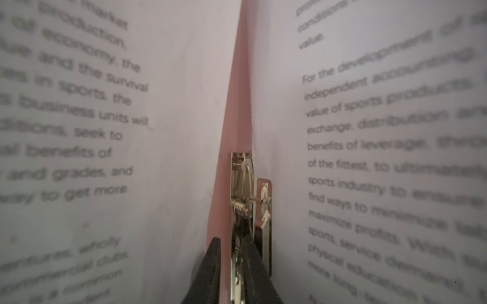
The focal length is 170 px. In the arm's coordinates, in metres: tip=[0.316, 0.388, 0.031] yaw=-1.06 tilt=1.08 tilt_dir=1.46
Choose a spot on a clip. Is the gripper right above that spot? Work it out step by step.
Clip: pixel (251, 207)
Going straight down, the gripper lands at: (229, 246)
Offset right in the picture ≈ 0.011 m
Offset up in the picture ≈ 0.021 m
Picture right, in the arm's axes = (cos(yaw), sin(yaw)) = (cos(-1.06), sin(-1.06)) = (0.489, -0.872)
Picture up, in the arm's axes = (-sin(yaw), cos(yaw)) = (0.872, 0.489)
Move = offset right * picture right + offset up * picture up = 0.011 * (0.489, -0.872) + 0.021 * (0.872, 0.489) = (0.024, 0.001) m
New position = tip + move = (0.316, 0.388) + (0.024, 0.001) = (0.340, 0.389) m
Distance to move = sqrt(0.024^2 + 0.001^2) = 0.024 m
Lined up (within 0.02 m)? 0.024 >= 0.02, so no
